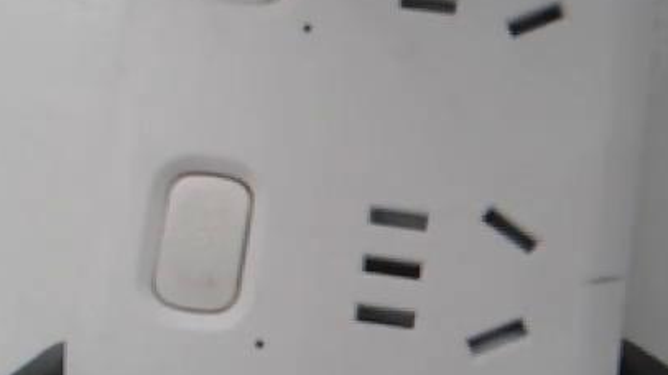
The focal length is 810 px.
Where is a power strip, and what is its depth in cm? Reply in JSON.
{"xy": [356, 285], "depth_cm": 9.8}
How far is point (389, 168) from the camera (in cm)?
10.0
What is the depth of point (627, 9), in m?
0.104
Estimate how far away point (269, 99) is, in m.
0.102
